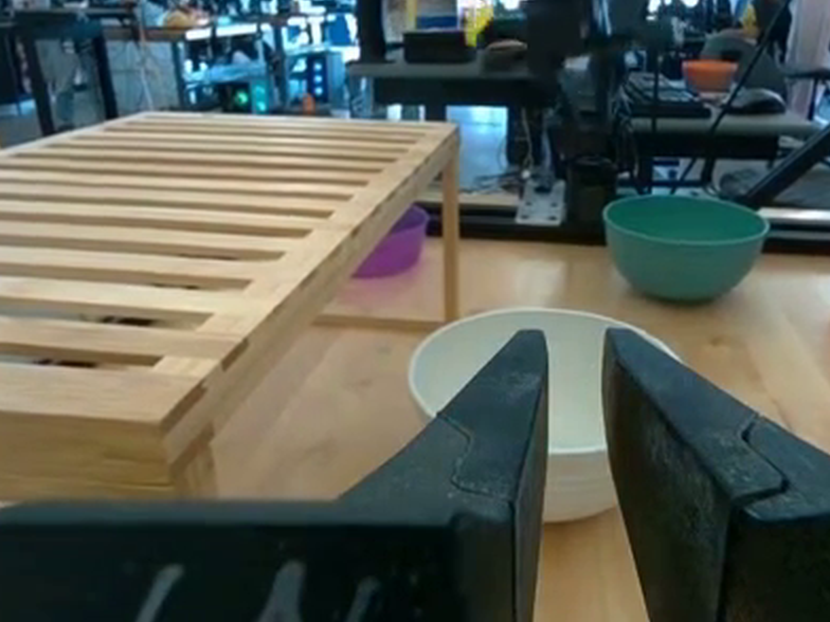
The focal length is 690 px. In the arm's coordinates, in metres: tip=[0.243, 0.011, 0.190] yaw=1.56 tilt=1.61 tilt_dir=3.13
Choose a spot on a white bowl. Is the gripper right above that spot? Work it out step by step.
White bowl: pixel (460, 348)
Where the gripper would land: (570, 555)
Gap right in the picture ≈ -0.043 m
Gap up in the picture ≈ 0.276 m
Picture right, in the arm's axes = (cos(yaw), sin(yaw)) = (cos(1.56), sin(1.56)) = (0.011, 1.000)
Picture up, in the arm's axes = (-sin(yaw), cos(yaw)) = (-1.000, 0.011)
Move = gap right · picture right + gap up · picture up = -0.043 · (0.011, 1.000) + 0.276 · (-1.000, 0.011) = (-0.276, -0.040) m
Goal = tip + move = (0.243, 0.011) + (-0.276, -0.040) = (-0.033, -0.029) m
Length of the move = √((-0.276)² + (-0.040)²) = 0.279 m
Lined up (within 0.02 m)? 0.279 ≥ 0.02, so no
